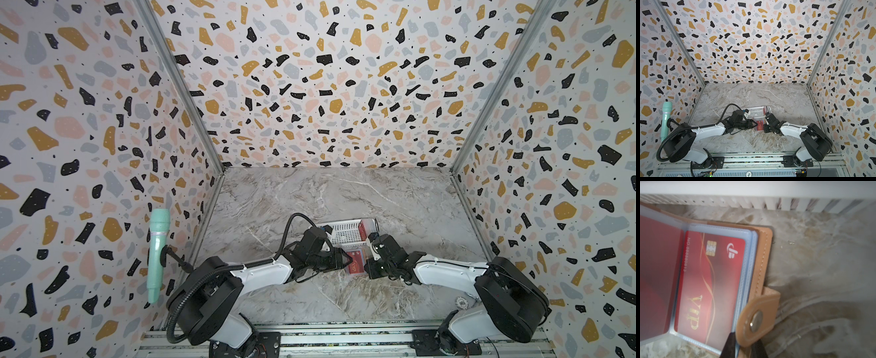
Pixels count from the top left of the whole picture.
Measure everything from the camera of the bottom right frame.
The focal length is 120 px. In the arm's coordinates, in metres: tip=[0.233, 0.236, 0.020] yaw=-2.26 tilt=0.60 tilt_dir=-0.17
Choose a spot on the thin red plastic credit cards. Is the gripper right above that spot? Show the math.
Thin red plastic credit cards: pixel (711, 283)
Where the gripper would land: (746, 335)
Error right in the picture ≈ -0.026 m
Error up in the picture ≈ 0.039 m
Picture right, in the arm's axes = (cos(yaw), sin(yaw)) = (cos(-2.26), sin(-2.26)) = (-0.636, -0.772)
Picture up, in the arm's axes = (-sin(yaw), cos(yaw)) = (0.772, -0.636)
Move = error right * picture right + error up * picture up = -0.026 * (-0.636, -0.772) + 0.039 * (0.772, -0.636) = (0.047, -0.005) m
Goal = tip + move = (0.233, 0.236) + (0.047, -0.005) = (0.280, 0.231) m
Length of the move = sqrt(0.047^2 + (-0.005)^2) = 0.047 m
Lined up (within 0.02 m)? 0.047 >= 0.02, so no
